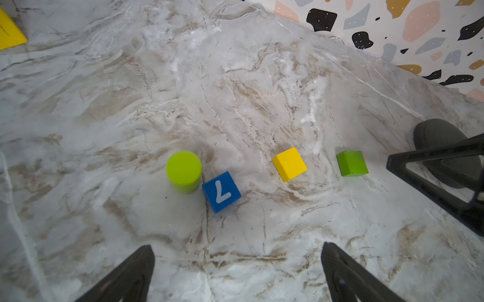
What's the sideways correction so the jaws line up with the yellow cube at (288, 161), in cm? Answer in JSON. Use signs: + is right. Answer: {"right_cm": 5.9}
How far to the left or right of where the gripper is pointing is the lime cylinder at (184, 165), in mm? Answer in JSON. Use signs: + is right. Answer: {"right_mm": -46}
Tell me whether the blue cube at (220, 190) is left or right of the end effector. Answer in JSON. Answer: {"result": "left"}
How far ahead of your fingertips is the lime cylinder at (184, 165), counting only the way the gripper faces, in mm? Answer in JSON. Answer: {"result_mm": 69}
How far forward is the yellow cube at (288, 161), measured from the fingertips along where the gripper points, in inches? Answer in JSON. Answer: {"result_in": 4.5}
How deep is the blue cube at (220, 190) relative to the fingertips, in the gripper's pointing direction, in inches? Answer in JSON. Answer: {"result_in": 3.1}
